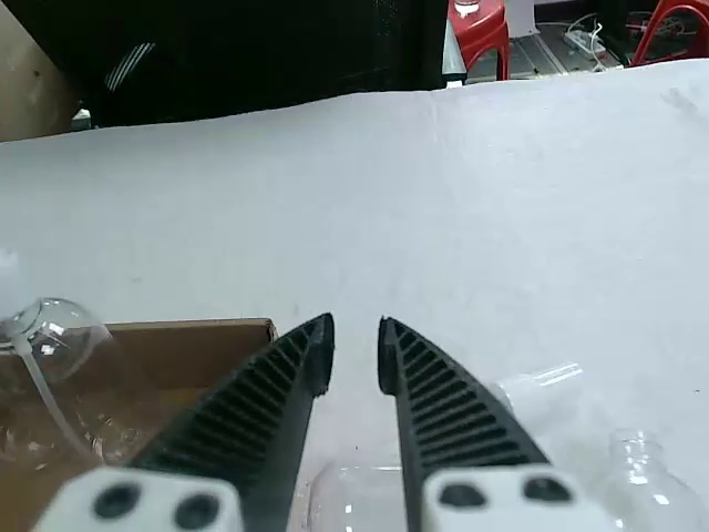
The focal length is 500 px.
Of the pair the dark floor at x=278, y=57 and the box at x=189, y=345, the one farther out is the dark floor.
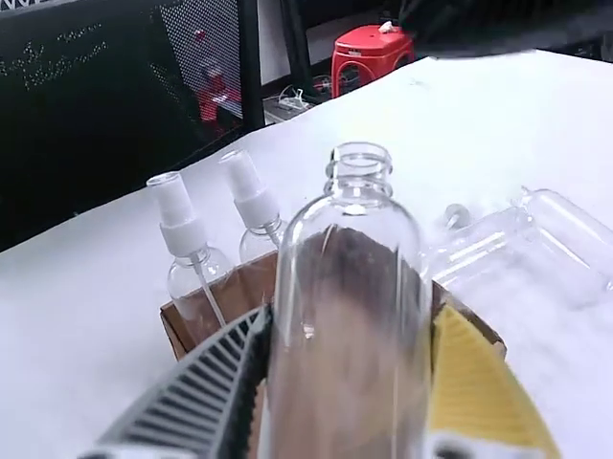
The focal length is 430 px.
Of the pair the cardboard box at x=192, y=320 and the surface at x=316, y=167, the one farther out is the surface at x=316, y=167.
